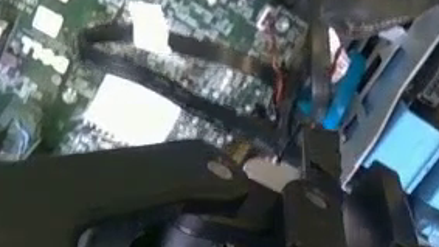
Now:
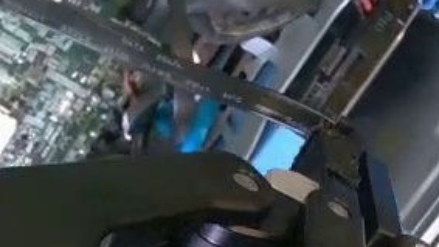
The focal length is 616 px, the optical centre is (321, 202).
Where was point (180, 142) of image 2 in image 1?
[320, 120]
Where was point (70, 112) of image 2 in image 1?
[229, 89]
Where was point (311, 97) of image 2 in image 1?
[435, 84]
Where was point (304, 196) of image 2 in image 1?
moved
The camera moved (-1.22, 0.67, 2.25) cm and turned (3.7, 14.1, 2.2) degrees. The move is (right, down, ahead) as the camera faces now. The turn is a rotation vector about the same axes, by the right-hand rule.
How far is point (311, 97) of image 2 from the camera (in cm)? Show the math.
In image 1: (435, 84)
Lens distortion: small
Without the rotation = (435, 84) rotated by (-3.7, -14.1, -2.2) degrees = (278, 125)
Disparity in x = 278 - 311 = -33 px
Pixels from centre = 278 - 321 = -43 px
Depth = (focal length * move right - pixels from centre * move ahead) / disparity = (616 * (-1.22) - (-43) * 2.25) / (-33) = (-751.52 - (-96.75)) / (-33) = -654.77 / (-33) = 19.8 cm
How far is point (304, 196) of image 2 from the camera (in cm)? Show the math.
In image 1: it moved, so can't triangulate
Depth ≈ 12.8 cm
